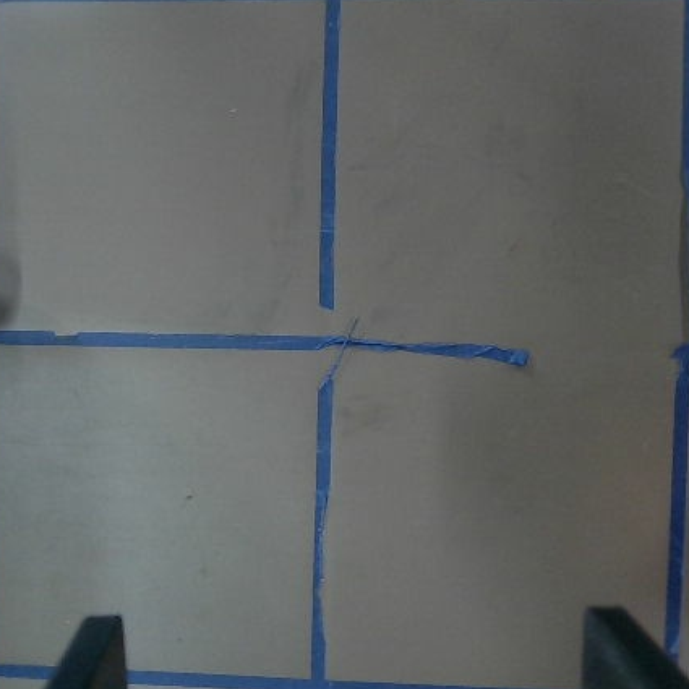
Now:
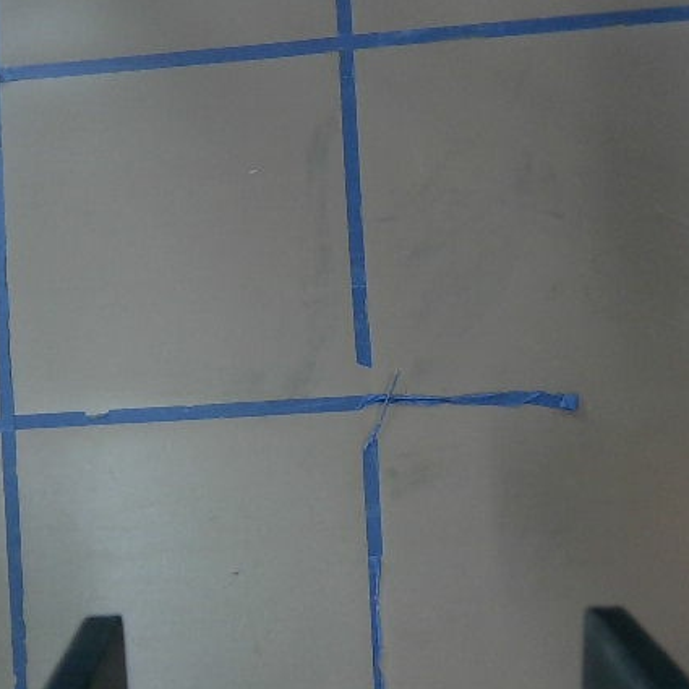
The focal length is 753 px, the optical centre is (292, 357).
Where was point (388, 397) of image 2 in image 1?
[346, 340]
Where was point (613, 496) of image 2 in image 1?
[553, 451]
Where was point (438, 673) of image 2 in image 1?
[373, 605]
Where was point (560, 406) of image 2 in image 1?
[509, 361]
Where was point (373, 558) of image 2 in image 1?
[320, 492]
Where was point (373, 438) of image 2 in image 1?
[329, 378]
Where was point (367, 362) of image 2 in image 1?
[329, 304]
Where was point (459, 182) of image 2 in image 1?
[432, 137]
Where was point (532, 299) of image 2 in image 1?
[493, 256]
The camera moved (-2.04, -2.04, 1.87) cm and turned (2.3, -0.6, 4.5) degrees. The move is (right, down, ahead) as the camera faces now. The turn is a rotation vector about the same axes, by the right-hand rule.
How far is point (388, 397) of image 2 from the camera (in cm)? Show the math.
Same point in image 1: (346, 340)
Lens distortion: small
With the camera's turn undone = (346, 340) rotated by (-2.3, 0.6, -4.5) degrees = (354, 366)
Disparity in x = 354 − 388 = -34 px
Pixels from centre = 354 − 292 = 62 px
Depth = (focal length × move right − pixels from centre × move ahead) ÷ disparity = (753 × (-2.04) − 62 × 1.87) ÷ (-34) = (-1536.12 − 115.94) ÷ (-34) = -1652.06 ÷ (-34) = 48.6 cm
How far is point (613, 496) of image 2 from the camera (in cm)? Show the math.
Same point in image 1: (553, 451)
Lens distortion: small
With the camera's turn undone = (553, 451) rotated by (-2.3, 0.6, -4.5) degrees = (571, 461)
Disparity in x = 571 − 613 = -42 px
Pixels from centre = 571 − 292 = 279 px
Depth = (focal length × move right − pixels from centre × move ahead) ÷ disparity = (753 × (-2.04) − 279 × 1.87) ÷ (-42) = (-1536.12 − 521.73) ÷ (-42) = -2057.85 ÷ (-42) = 49.0 cm
